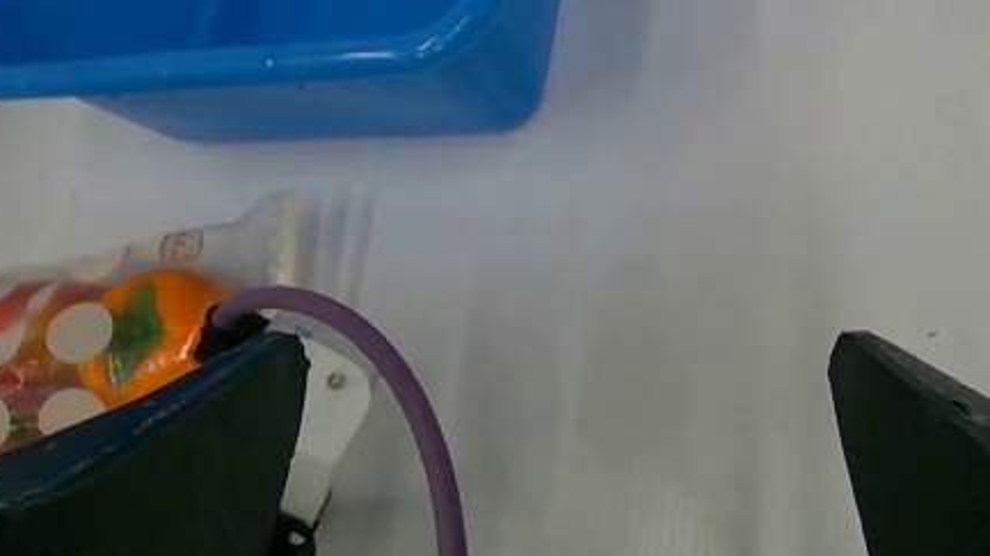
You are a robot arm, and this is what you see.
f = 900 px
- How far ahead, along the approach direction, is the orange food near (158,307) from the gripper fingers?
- Only counting the approach direction, the orange food near (158,307) is forward of the fingertip plane by 15.7cm.
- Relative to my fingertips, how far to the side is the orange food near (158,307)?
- The side-to-side move that centers the gripper on the orange food near (158,307) is 19.5cm to the left.
